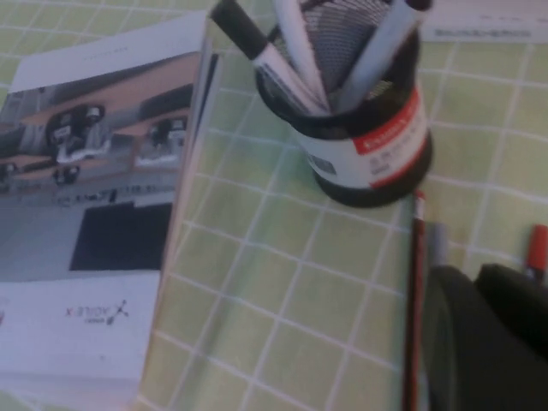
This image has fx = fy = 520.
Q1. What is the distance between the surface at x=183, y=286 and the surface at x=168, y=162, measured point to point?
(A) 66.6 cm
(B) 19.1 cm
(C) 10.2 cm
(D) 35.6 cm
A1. (C) 10.2 cm

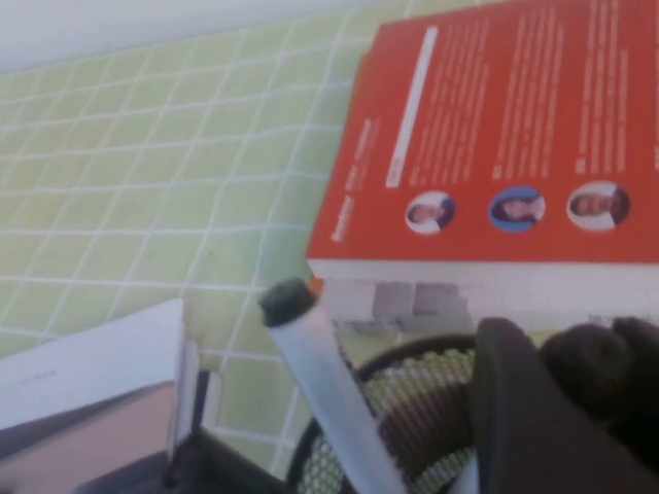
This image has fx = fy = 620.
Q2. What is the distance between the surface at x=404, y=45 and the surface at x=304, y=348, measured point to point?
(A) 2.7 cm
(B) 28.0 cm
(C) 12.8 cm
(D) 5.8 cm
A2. (B) 28.0 cm

